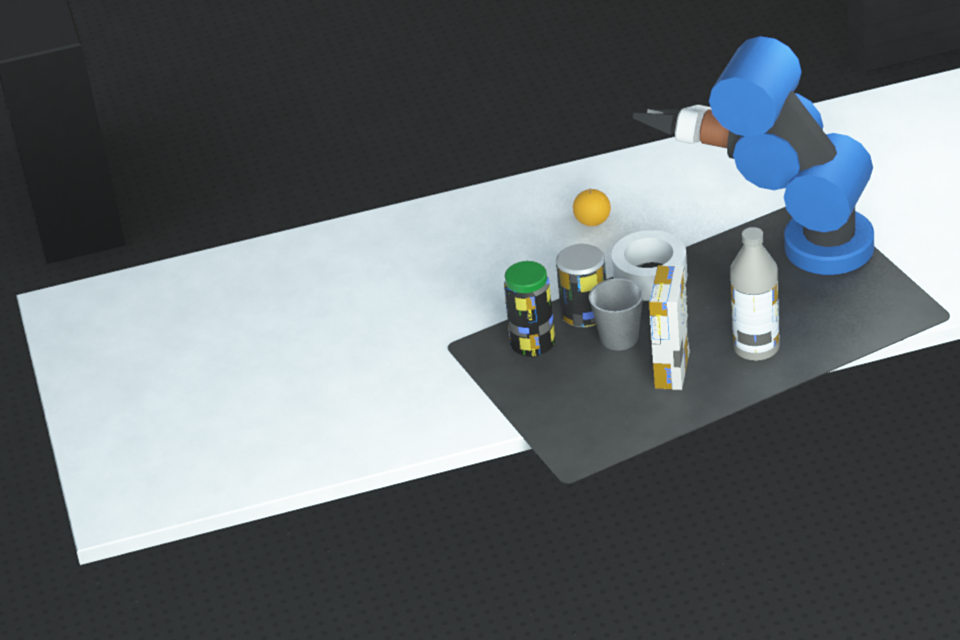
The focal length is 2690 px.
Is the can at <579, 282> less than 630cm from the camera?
yep
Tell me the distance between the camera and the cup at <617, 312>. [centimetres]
398
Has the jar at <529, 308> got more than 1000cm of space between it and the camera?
nope
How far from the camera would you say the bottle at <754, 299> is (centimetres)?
392
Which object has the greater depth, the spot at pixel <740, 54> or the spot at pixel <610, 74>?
spot at pixel <610, 74>
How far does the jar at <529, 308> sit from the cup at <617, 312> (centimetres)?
13
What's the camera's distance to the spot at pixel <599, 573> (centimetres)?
463
